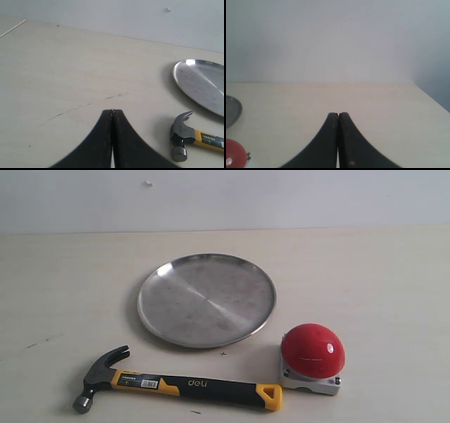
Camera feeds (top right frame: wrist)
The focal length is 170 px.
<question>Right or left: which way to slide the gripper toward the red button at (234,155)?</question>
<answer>left</answer>
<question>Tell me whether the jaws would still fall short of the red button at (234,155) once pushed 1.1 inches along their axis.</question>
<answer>Yes.</answer>
